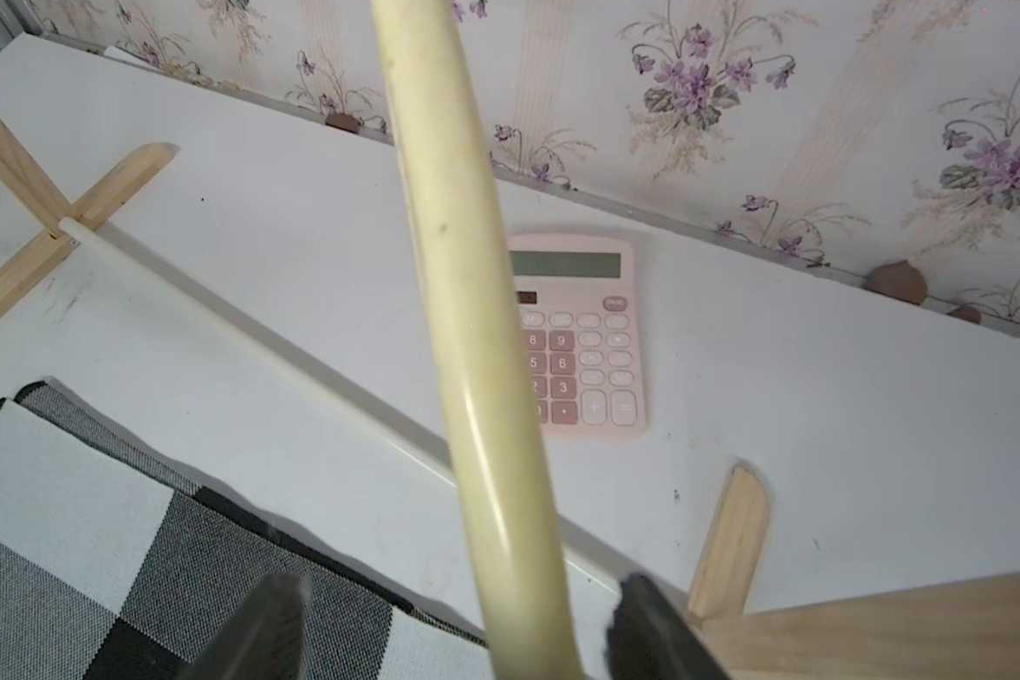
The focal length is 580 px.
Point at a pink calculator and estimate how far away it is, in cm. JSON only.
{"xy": [573, 273], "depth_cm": 46.9}
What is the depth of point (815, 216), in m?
0.499
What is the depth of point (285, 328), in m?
0.488
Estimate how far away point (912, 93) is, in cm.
40.1
